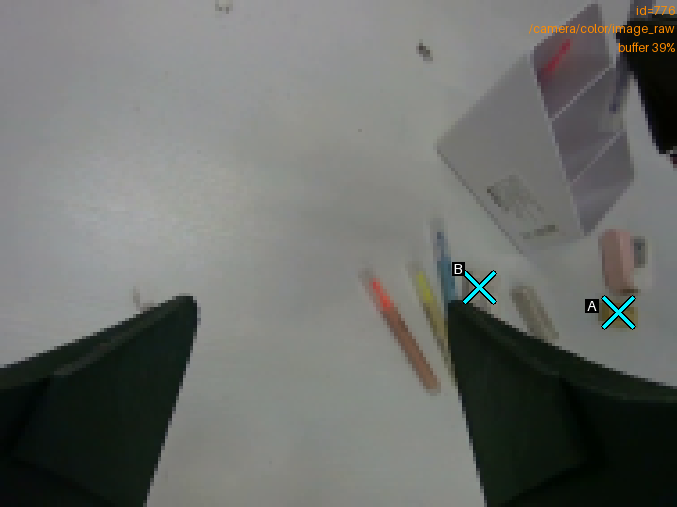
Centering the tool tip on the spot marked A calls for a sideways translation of two hundred eighty-two millimetres right.
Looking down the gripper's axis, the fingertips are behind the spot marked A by one hundred thirty-four millimetres.
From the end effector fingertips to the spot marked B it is two hundred forty-six millimetres.
